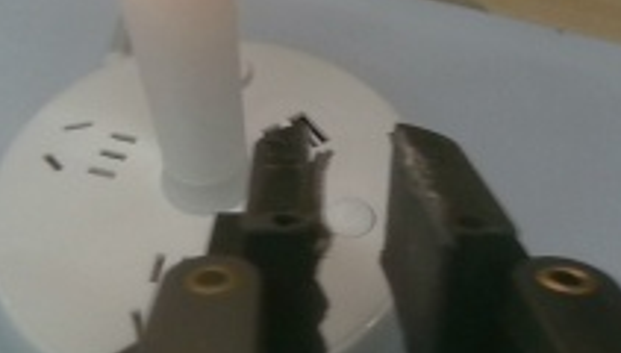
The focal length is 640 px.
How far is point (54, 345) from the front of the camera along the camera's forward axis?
0.14 m

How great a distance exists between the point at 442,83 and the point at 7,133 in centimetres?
15.6

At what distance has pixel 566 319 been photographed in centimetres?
6.6

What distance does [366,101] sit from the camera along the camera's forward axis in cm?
18.8

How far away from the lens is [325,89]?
0.19m

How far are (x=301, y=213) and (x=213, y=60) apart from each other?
0.189 ft

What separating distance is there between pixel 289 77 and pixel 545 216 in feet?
0.29

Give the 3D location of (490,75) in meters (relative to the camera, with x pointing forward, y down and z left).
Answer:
(0.242, -0.038, -0.067)

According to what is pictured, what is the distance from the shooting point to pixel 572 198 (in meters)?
0.21

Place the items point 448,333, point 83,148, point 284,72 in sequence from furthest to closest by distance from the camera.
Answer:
point 284,72, point 83,148, point 448,333

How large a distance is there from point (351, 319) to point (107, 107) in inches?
3.66

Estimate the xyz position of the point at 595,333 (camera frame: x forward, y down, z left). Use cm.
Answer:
(6.4, 1.5, -2.8)

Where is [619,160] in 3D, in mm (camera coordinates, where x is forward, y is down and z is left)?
(216, -6, -103)

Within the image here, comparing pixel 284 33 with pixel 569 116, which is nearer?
pixel 569 116

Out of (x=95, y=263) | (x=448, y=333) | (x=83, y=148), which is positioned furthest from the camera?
(x=83, y=148)

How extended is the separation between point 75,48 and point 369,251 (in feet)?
0.51

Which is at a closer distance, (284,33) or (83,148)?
(83,148)

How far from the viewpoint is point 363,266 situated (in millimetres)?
153

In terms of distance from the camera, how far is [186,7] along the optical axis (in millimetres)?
114

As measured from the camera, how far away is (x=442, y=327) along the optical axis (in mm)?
80

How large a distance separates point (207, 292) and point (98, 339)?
0.08m

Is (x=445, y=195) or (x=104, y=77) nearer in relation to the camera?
(x=445, y=195)

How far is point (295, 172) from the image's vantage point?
3.52 inches
